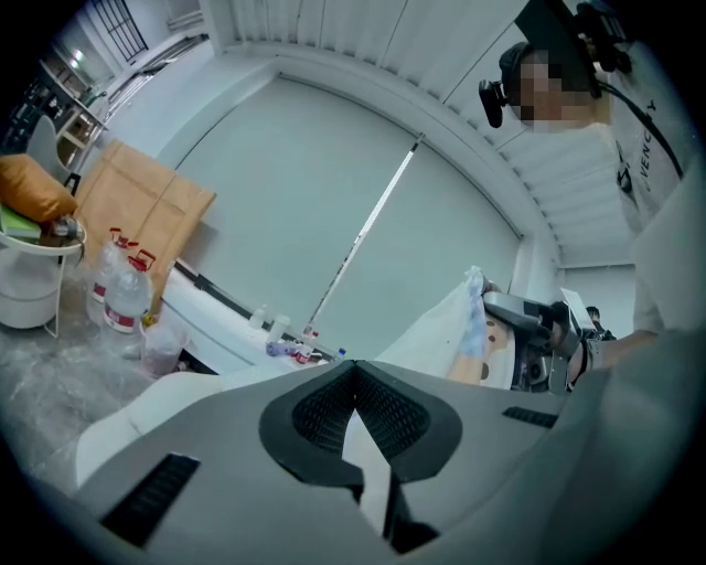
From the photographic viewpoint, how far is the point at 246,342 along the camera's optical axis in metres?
0.849

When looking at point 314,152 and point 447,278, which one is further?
point 447,278

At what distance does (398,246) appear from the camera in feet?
4.361

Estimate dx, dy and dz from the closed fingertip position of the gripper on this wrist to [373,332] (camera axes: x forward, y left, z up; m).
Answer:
(1.151, -0.167, -0.361)

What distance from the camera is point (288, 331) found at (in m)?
1.137

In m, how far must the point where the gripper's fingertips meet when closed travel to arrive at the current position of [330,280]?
1.113

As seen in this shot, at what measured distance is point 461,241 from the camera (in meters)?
1.478

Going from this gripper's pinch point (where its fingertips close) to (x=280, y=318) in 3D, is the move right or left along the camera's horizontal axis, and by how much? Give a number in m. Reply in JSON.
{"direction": "left", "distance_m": 0.456}

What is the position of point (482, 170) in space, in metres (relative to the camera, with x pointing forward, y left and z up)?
(1.433, -1.526, 1.268)

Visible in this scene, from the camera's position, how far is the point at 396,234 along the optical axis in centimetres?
133.0

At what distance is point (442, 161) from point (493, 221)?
94.6 centimetres

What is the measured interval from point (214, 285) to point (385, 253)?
134.1cm

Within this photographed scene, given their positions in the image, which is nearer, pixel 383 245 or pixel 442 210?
pixel 383 245

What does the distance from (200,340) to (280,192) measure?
3.855 ft

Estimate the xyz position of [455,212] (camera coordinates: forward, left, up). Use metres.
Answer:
(1.479, -1.062, 0.688)

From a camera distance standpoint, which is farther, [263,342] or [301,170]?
[301,170]

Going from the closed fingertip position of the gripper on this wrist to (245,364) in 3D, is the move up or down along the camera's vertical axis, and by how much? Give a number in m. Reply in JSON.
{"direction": "down", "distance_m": 0.436}

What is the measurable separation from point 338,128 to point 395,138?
59.1 centimetres

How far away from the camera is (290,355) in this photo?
969 millimetres

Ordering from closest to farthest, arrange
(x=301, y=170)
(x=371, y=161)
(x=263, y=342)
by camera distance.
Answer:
1. (x=263, y=342)
2. (x=301, y=170)
3. (x=371, y=161)

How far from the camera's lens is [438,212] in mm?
1433

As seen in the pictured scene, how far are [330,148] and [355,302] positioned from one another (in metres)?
1.353

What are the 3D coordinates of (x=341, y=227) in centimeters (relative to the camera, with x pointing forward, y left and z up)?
(124.1, 7.3, 39.6)

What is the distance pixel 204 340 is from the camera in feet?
2.580

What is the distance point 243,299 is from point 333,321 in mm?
682

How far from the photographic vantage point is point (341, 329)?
1213mm

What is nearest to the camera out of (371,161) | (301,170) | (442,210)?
(301,170)
